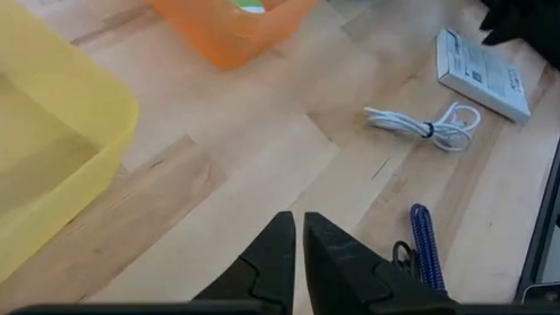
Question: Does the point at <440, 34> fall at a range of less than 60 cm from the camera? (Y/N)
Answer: Y

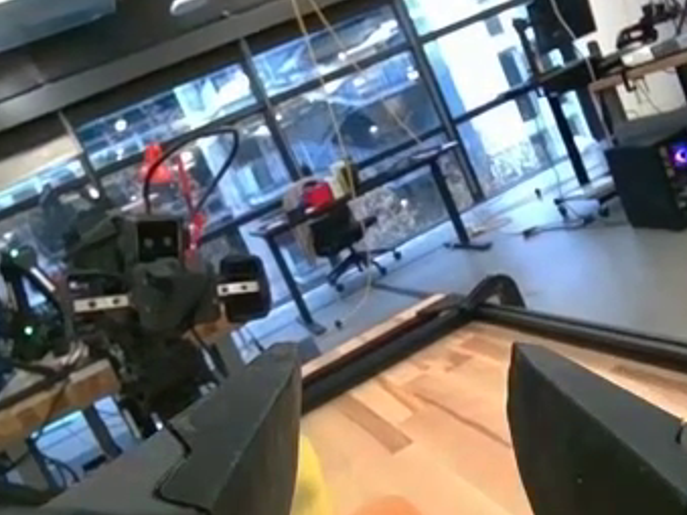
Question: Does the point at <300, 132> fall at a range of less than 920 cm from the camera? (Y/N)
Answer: Y

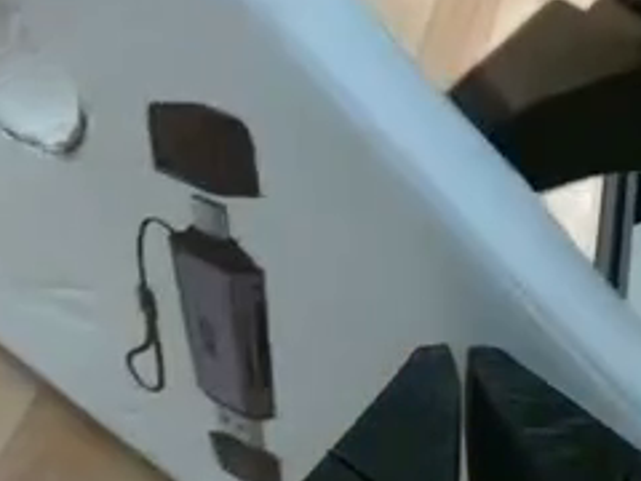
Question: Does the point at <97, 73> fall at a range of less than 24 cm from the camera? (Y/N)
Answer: Y

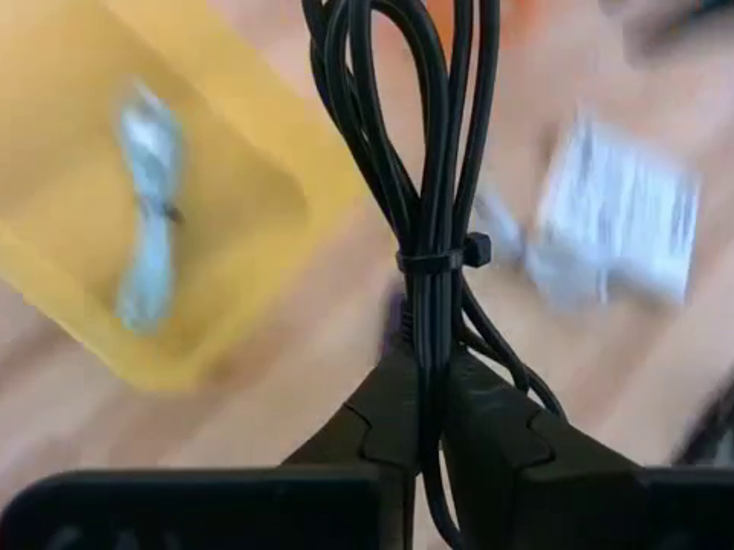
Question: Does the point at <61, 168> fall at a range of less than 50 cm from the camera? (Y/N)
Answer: Y

